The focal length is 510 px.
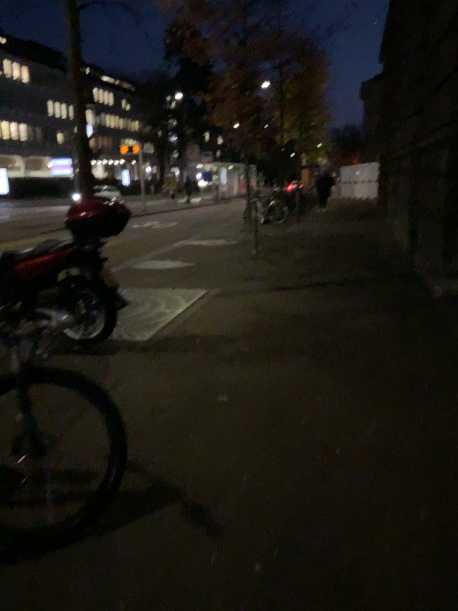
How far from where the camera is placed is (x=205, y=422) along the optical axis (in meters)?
2.87

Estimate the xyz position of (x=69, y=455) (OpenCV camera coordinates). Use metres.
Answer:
(-0.79, 0.78, 2.54)

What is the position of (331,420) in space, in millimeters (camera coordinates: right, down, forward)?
(574, 672, 2834)

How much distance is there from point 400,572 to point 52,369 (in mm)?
1588

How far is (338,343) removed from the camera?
411 cm

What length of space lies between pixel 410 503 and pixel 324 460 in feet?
1.47

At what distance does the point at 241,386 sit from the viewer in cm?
335

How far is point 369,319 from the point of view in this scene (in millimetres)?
4750

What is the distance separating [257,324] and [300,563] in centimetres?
300

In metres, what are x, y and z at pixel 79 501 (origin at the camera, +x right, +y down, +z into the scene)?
(-0.60, 0.81, 2.06)

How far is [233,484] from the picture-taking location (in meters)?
2.28

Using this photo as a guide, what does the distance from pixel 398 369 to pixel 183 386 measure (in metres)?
1.48

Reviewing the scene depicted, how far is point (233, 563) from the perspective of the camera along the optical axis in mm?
1810

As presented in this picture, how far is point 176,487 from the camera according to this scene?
7.44 ft

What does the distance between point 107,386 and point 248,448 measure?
129 centimetres

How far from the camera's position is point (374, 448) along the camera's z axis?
8.28 ft

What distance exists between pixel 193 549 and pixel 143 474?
555 mm

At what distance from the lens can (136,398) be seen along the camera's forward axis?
10.6 ft
